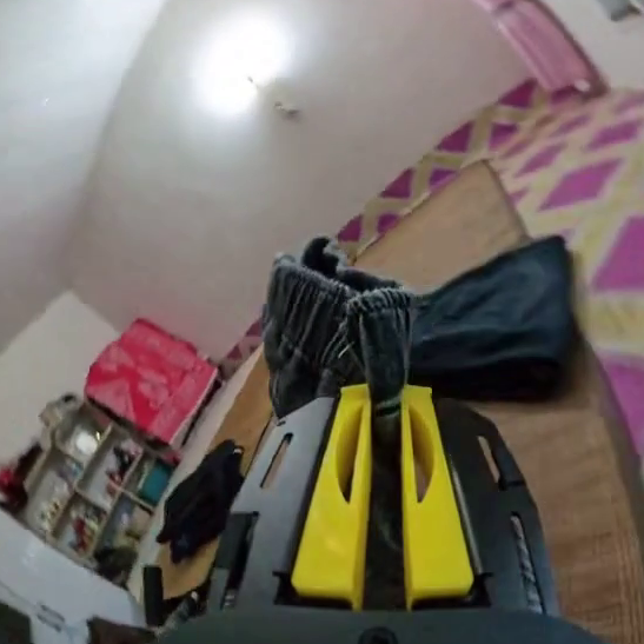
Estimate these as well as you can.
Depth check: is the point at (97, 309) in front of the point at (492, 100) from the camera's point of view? No
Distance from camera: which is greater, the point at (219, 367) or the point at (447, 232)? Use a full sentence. Looking at the point at (219, 367) and the point at (447, 232), the one further back is the point at (219, 367).
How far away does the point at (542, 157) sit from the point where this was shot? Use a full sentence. Along the camera's viewing axis, the point at (542, 157) is 2.9 feet out.
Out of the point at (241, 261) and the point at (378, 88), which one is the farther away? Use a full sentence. Depth comparison of the point at (241, 261) and the point at (378, 88): the farther is the point at (241, 261).
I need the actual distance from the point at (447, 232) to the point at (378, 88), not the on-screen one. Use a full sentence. The point at (378, 88) lies at a distance from the point at (447, 232) of about 3.7 feet.
